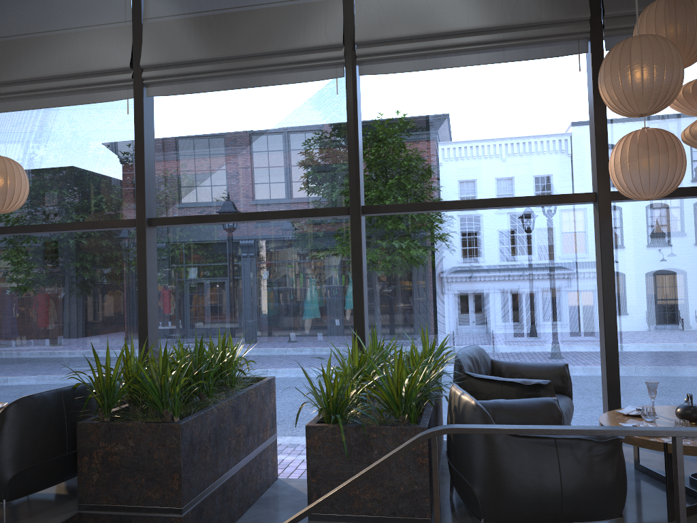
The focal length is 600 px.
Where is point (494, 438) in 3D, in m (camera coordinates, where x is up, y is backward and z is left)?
(-0.87, -2.97, -0.72)

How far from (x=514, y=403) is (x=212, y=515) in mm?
2112

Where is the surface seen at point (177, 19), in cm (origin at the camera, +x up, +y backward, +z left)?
(229, -572, 161)

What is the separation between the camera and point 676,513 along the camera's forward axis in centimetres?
191

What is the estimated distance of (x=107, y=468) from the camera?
3.71 metres

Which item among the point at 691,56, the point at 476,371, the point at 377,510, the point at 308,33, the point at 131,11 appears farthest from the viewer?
the point at 131,11

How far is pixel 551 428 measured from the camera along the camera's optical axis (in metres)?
1.97

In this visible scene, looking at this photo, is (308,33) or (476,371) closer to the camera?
(476,371)

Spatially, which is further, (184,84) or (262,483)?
(184,84)

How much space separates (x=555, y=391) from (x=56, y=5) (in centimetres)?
590

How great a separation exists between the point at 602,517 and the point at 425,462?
92cm

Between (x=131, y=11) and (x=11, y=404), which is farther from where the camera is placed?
(x=131, y=11)

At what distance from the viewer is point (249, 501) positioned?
468 cm

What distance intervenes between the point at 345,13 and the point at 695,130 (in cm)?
313

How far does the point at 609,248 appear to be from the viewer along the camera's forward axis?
4904 millimetres

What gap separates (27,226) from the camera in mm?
6007

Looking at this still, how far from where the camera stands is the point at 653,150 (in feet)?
12.6

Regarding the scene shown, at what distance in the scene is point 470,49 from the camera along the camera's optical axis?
517 cm

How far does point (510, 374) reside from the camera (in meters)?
4.88

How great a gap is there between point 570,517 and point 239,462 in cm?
249

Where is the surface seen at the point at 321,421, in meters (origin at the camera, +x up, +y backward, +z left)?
(-0.97, -3.65, 0.16)

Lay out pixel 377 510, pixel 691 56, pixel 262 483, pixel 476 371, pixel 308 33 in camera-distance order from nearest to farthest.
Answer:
pixel 377 510 < pixel 691 56 < pixel 476 371 < pixel 262 483 < pixel 308 33

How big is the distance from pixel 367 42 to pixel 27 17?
3503mm
